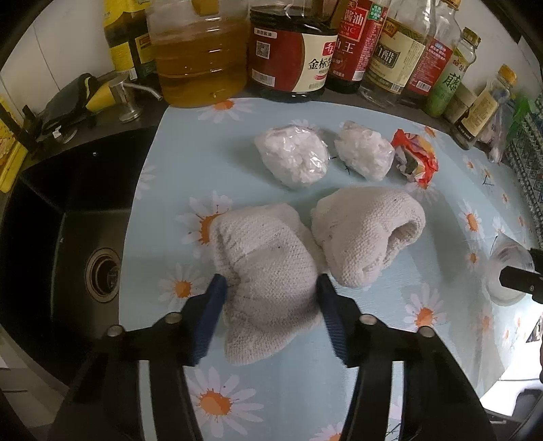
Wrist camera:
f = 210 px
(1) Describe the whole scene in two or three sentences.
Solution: A surface with a daisy pattern holds two crumpled whitish cloths, some small crumpled balls and a red-orange wrapper. Bottles and jars stand along the back, and a dark sink is on the left. Black gripper fingers reach in from the bottom, and another gripper at the right edge holds a whitish ball.
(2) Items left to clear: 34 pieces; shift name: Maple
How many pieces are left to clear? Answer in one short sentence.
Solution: There are 34 pieces left to clear.
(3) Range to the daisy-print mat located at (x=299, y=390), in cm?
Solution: 11.5 cm
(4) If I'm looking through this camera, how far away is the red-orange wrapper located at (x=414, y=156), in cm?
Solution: 16.0 cm
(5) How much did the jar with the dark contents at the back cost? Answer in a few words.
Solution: Can't tell from the photo.
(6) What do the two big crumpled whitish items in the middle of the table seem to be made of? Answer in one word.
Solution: Fabric
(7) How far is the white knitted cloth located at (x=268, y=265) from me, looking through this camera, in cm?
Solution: 10.3 cm
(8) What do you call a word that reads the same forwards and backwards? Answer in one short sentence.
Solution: It is called a palindrome.
